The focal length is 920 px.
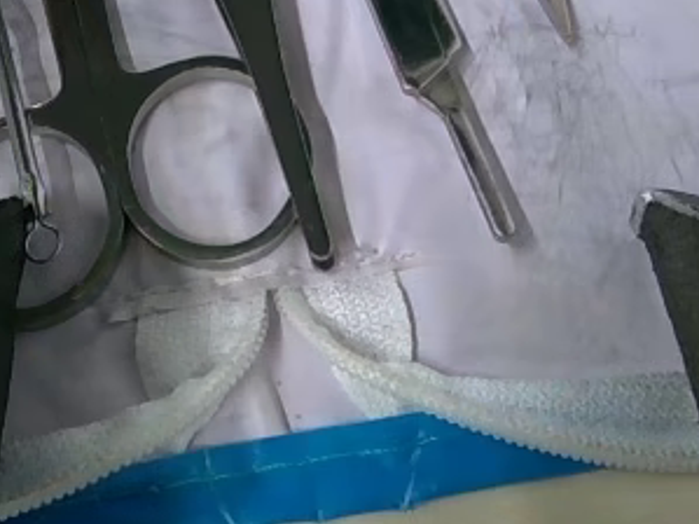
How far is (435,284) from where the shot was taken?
0.101 m

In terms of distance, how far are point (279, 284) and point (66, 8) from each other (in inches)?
1.81

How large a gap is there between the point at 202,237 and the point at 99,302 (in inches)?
0.52

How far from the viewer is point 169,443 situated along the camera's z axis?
9.3 centimetres

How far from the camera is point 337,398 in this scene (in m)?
0.096

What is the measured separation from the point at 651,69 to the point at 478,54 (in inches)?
0.81

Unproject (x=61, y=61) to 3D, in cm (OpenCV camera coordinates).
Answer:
(-3.5, -2.5, 10.9)

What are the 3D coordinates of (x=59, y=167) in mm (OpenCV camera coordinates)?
(-34, -11, 104)

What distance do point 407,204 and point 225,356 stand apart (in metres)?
0.027

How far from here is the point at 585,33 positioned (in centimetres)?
11.6

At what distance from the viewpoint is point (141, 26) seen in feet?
0.369

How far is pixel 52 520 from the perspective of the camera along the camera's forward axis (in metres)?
0.091

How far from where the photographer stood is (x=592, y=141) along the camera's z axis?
11.0cm

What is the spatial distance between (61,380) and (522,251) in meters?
0.051

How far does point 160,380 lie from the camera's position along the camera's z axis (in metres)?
0.096

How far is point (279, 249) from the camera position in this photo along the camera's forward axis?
102 millimetres

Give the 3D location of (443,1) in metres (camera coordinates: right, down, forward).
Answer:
(0.012, -0.033, 0.115)
